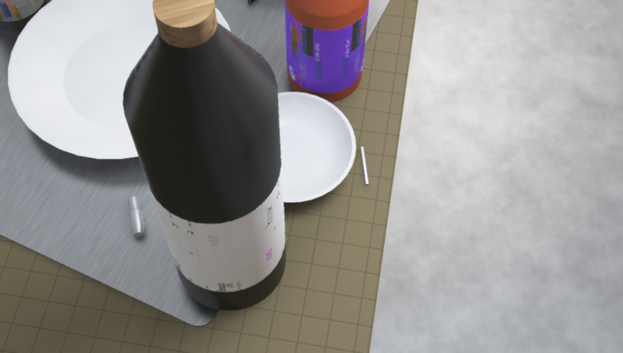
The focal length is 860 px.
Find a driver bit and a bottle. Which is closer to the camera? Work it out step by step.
Driver bit: pixel (364, 166), depth ≈ 73.0 cm
Bottle: pixel (211, 154), depth ≈ 46.3 cm
Compare the depths: 46.3 < 73.0
Closer to the camera: bottle
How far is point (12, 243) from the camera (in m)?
0.697
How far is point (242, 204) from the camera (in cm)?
52.1
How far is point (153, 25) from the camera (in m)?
0.798
